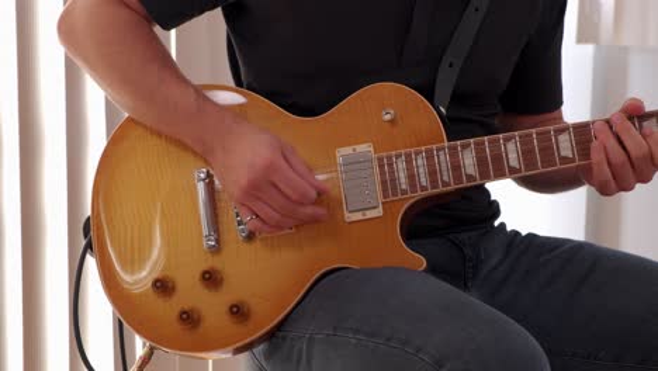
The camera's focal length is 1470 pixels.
1. Work out how far point (40, 226) is from the camera's viewpoint. Round it. Reply in plain English.
Measured from the camera, point (40, 226) is 7 ft away.
2. I'm wondering how far point (51, 110) is from the guitar body located at (241, 266). Round it. Reply in plain English.
Point (51, 110) lies at a distance from the guitar body located at (241, 266) of about 2 ft.
3. Quick one: depth of point (127, 276)? Round it. Reply in plain English.
Point (127, 276) sits 5 ft from the camera.
4. Hey, which is nearer the camera, point (51, 110) or the guitar body? Reply in plain English.
Of the two, point (51, 110) and the guitar body, the one nearest the camera is the guitar body.
